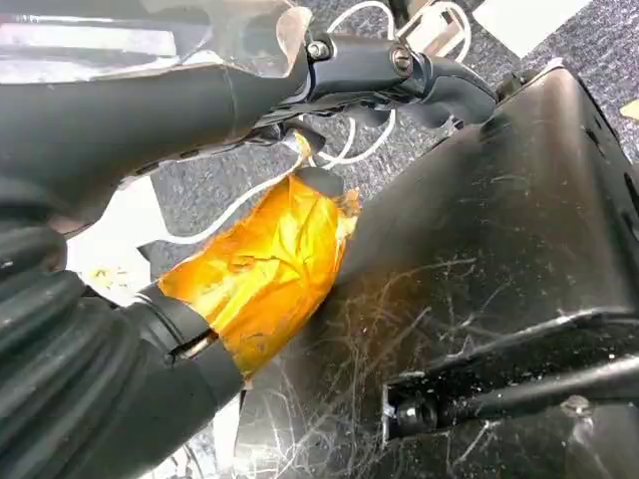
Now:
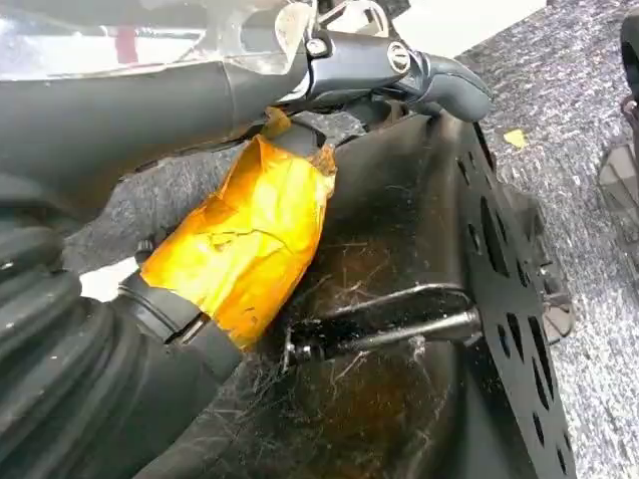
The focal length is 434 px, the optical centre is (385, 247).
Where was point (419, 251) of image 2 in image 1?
[555, 262]
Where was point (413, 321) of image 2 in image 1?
[562, 367]
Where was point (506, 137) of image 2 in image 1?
[622, 111]
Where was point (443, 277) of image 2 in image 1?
[601, 298]
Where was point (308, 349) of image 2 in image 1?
[413, 413]
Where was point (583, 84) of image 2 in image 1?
out of view
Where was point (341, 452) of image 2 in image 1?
out of view
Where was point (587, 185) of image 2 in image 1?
out of view
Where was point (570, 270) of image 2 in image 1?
out of view
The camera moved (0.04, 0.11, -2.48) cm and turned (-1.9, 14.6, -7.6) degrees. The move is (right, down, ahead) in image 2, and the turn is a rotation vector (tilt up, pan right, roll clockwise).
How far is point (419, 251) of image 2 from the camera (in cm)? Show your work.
In image 1: (555, 262)
Lens distortion: small
Corrected for the turn = (555, 262) rotated by (1.9, -14.6, 7.6) degrees = (435, 261)
Disparity in x = 435 - 419 = 16 px
Pixels from centre = 435 - 385 = 50 px
Depth = (focal length × move right - pixels from centre × move ahead) / disparity = (434 × 0.04 - 50 × (-2.48)) / 16 = (17.36 - (-124)) / 16 = 141.36 / 16 = 8.8 cm
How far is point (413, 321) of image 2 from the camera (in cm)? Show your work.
In image 1: (562, 367)
Lens distortion: small
Corrected for the turn = (562, 367) rotated by (1.9, -14.6, 7.6) degrees = (427, 358)
Disparity in y = 358 - 321 = 37 px
Pixels from centre = 358 - 247 = 111 px
Depth = (focal length × move down - pixels from centre × move ahead) / disparity = (434 × 0.11 - 111 × (-2.48)) / 37 = (47.74 - (-275.28)) / 37 = 323.02 / 37 = 8.7 cm
